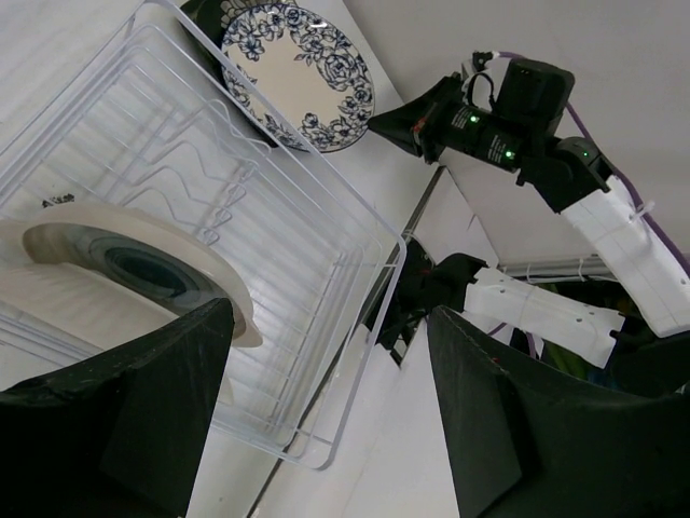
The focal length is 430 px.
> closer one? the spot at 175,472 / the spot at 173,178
The spot at 175,472.
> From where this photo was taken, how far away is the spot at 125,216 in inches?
10.9 inches.
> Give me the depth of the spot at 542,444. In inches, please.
2.4 inches.
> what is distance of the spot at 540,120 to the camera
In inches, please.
18.0 inches.
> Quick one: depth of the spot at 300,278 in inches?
23.3 inches.
